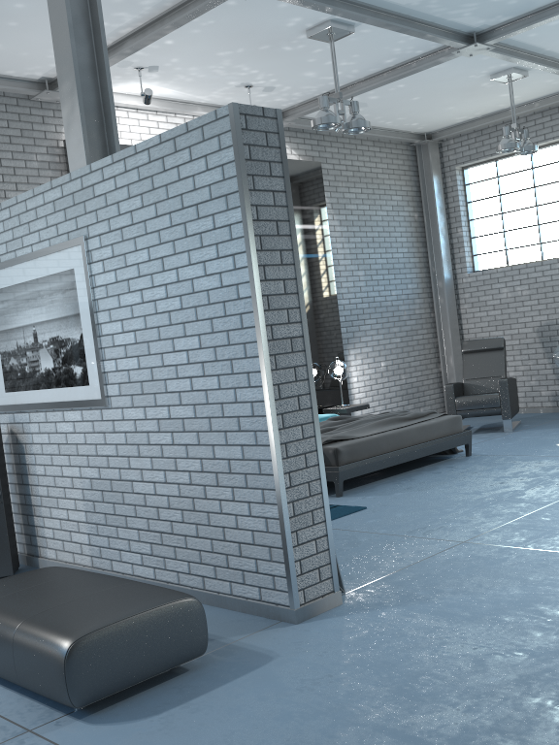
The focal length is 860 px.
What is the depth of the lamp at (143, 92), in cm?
793.8
